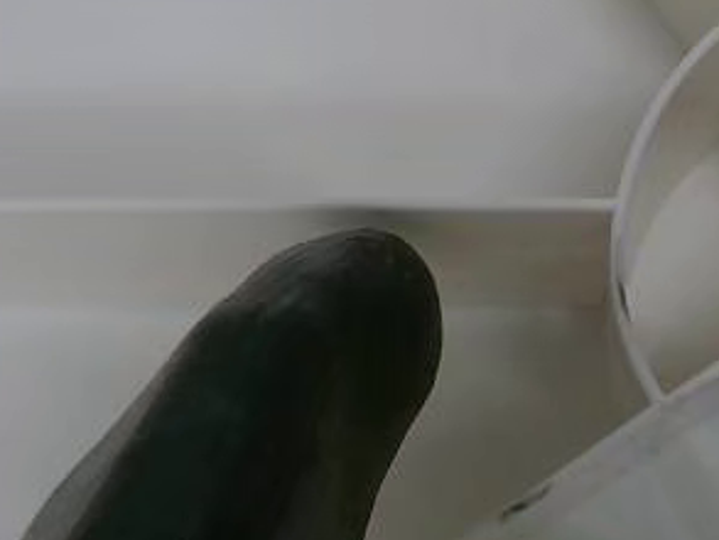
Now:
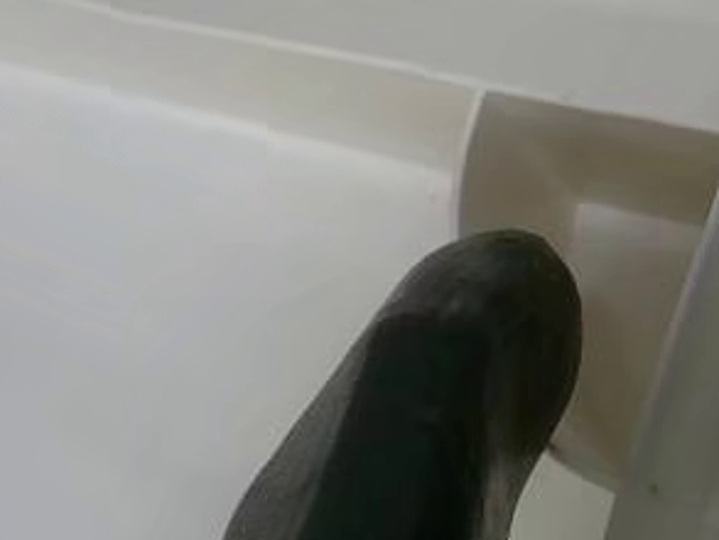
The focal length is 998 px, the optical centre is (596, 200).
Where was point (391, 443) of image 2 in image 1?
on the gripper
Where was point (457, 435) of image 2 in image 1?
on the gripper
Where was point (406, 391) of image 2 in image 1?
on the gripper
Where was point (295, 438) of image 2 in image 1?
on the gripper
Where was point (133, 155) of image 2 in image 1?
out of view
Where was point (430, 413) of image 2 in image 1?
on the gripper
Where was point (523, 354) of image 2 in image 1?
on the gripper
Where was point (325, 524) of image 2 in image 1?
on the gripper
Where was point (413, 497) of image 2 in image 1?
on the gripper
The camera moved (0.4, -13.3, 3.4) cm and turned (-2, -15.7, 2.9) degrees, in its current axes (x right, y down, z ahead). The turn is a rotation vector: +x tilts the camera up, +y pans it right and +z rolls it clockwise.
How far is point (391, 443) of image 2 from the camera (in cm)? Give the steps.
Match in image 1: it moves with the camera, so can't triangulate
Depth ≈ 6.3 cm
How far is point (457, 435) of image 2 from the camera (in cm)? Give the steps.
Match in image 1: it moves with the camera, so can't triangulate
Depth ≈ 6.5 cm
